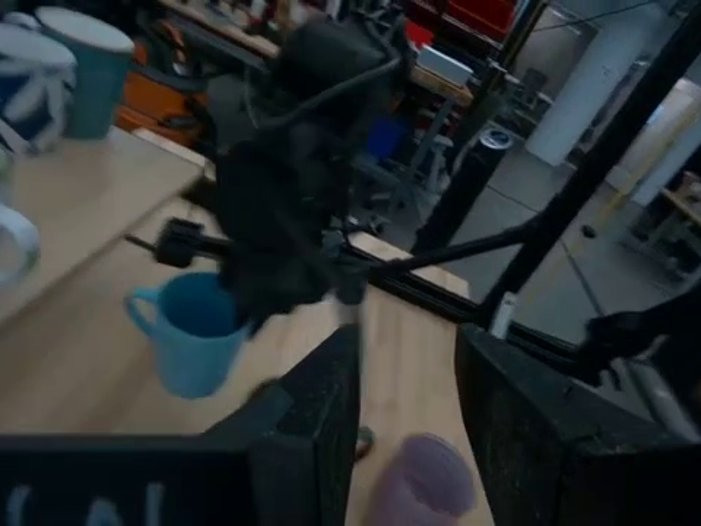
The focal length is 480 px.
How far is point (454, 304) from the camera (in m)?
0.922
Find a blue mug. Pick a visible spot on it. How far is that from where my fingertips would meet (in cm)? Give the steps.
Where the fingertips would meet: at (414, 350), depth ≈ 11.0 cm
Blue mug: at (178, 335), depth ≈ 39.6 cm
Forward = object depth - fingertip depth = 39.6 - 11.0 = 28.6 cm
Right of the fingertips ≈ -17.1 cm
Down from the fingertips ≈ 3.8 cm
Distance = √(forward² + right² + down²) = √(28.6² + (-17.1)² + 3.8²) = 33.5 cm
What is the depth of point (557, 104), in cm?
538.7
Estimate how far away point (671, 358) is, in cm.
281.4
